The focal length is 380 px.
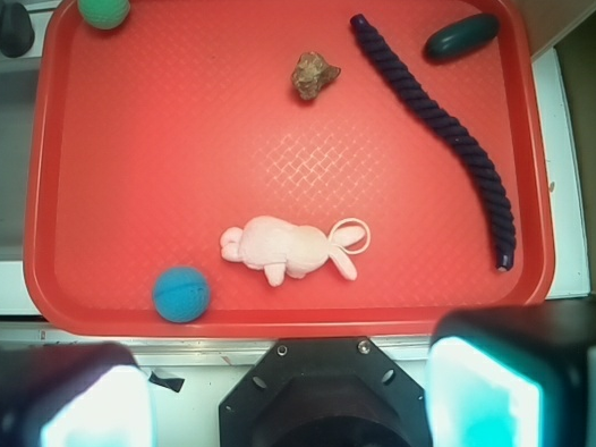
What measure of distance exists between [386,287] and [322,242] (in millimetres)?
79

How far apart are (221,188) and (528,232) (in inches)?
10.94

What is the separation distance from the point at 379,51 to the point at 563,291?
0.926ft

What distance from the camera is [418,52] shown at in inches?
13.71

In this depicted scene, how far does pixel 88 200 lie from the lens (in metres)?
0.33

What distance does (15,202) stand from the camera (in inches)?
12.91

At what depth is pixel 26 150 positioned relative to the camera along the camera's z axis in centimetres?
33.2

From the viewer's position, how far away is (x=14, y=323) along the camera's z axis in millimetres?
320

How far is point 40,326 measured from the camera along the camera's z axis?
0.32 m

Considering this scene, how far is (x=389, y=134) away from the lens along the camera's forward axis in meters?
0.34

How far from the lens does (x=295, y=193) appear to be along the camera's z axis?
333 millimetres

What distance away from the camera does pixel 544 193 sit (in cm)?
32.3

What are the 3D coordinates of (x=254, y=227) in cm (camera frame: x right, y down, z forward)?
(-3.4, 0.3, 29.4)

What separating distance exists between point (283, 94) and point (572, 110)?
28.3 centimetres

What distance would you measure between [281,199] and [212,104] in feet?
0.35

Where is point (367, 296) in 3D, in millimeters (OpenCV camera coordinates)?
(61, 64, 328)

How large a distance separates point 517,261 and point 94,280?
0.38 m

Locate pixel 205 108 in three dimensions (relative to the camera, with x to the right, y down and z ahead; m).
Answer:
(-0.085, -0.105, 0.337)
